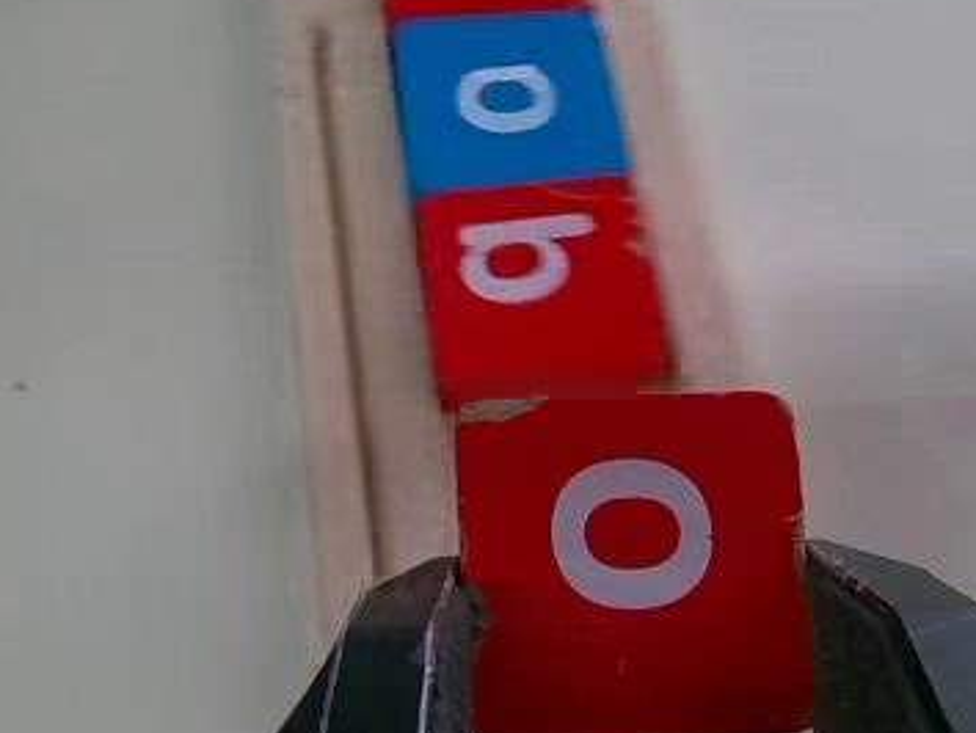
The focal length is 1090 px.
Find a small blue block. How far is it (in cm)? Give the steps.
Pixel: (478, 78)
Endpoints: (401, 110), (609, 87)
Apparent span = sqrt((609 - 401)^2 + (110 - 87)^2) = 209 px
Real span: about 3.1 cm
Distance = focal length * real span / apparent span = 1090 * 3.1 / 209 = 16.2 cm
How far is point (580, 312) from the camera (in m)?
0.145
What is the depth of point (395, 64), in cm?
16.0
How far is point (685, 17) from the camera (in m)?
0.180
